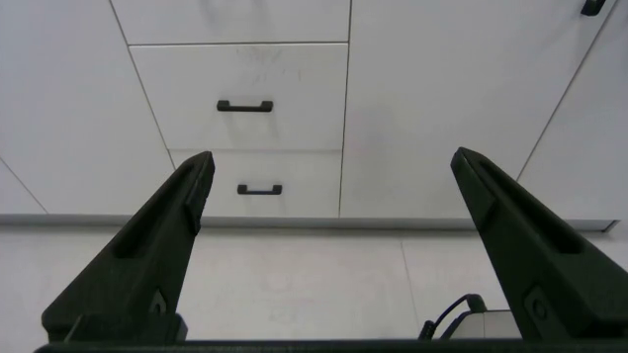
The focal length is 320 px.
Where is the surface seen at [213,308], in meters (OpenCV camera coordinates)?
(-0.239, 0.309, 0.748)

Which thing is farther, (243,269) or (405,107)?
(243,269)

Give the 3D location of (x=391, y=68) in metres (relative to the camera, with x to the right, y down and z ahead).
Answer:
(0.133, -0.188, 0.563)

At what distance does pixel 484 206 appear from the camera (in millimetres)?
110

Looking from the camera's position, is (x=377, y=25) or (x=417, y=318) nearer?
(x=377, y=25)

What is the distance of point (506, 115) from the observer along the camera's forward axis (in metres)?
0.618

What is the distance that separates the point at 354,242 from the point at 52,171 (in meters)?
0.744

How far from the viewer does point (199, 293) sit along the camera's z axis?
0.774m

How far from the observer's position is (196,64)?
0.565 metres

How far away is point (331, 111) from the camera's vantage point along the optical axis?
2.028 ft

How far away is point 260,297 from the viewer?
0.767 m

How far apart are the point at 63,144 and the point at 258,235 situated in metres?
0.493

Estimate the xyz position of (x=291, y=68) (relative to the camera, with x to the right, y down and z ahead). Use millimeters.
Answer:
(-41, -189, 566)

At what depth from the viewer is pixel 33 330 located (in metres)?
0.700

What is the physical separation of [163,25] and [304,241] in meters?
0.596

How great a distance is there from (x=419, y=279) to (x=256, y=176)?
1.564 feet

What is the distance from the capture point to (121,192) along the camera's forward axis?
76.3 cm

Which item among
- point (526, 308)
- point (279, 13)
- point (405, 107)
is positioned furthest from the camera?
point (405, 107)

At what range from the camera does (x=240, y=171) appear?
2.347 ft

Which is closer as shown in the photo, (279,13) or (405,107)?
(279,13)

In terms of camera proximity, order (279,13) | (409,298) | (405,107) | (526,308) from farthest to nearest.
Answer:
(409,298) > (405,107) > (279,13) > (526,308)

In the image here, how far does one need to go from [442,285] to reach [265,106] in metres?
0.600

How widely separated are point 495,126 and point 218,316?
0.725 metres
